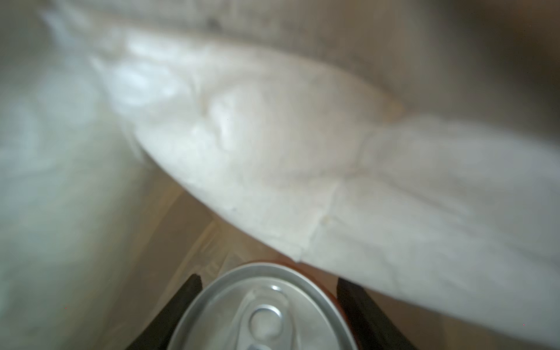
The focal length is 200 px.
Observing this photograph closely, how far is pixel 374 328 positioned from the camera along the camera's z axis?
61 mm

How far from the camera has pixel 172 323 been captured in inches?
2.58

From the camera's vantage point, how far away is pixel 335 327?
76 mm

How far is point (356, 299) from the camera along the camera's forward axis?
7.3 cm

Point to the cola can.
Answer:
(260, 315)

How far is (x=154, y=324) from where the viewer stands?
65 millimetres
